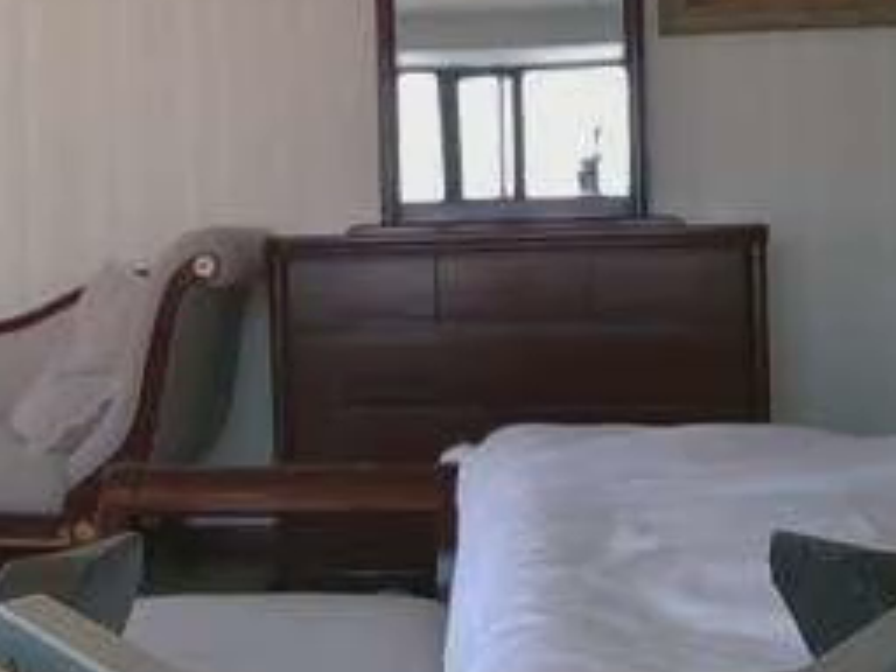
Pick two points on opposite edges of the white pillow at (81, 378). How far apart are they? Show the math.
Actual size ≈ 49.4 cm
Edge pixels: (39, 450), (143, 276)
Size in the image = sqrt((143 - 39)^2 + (450 - 276)^2) = 203 px
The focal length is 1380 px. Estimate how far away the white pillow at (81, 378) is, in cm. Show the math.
Depth = focal length * actual size / size in the image = 1380 * 49.4 / 203 = 335.8 cm
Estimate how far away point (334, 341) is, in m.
3.199
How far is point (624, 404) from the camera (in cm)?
311.9
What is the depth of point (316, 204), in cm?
367.8
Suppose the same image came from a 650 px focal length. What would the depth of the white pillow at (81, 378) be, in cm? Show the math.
Depth = focal length * actual size / size in the image = 650 * 49.4 / 203 = 158.2 cm
